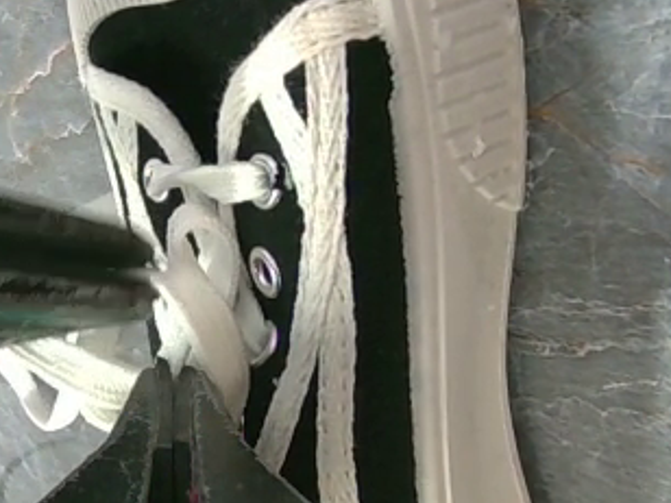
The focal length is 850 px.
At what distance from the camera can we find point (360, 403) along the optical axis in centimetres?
13.2

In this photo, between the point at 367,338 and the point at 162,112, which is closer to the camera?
the point at 367,338

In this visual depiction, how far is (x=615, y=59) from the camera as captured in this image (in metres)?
0.142

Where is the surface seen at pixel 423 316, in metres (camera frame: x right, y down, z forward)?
(0.013, 0.010, 0.137)

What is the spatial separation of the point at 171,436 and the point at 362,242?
41 mm

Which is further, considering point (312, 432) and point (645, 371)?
point (645, 371)

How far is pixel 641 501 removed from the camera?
6.48 inches

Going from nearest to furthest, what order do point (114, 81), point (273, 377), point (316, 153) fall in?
point (316, 153) → point (273, 377) → point (114, 81)

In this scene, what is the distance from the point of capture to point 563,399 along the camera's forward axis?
0.169 meters

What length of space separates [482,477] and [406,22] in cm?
8.0

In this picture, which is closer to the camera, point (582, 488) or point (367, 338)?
point (367, 338)

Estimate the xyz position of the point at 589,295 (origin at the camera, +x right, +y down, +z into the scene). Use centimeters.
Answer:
(4.4, 0.8, 15.8)

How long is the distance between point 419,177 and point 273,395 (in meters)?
0.043

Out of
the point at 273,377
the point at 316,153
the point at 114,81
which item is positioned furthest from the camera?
the point at 114,81

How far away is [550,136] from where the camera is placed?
15.3cm

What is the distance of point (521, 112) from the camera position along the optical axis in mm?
148

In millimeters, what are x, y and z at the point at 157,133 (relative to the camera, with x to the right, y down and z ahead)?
(-34, -22, 160)

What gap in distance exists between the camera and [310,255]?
12.8 cm

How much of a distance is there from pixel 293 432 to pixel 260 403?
0.012 m

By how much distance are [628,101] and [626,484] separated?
71 mm

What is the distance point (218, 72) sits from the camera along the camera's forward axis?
14.3 centimetres

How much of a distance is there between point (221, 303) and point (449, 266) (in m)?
0.038

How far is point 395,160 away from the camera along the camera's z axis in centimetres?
13.1
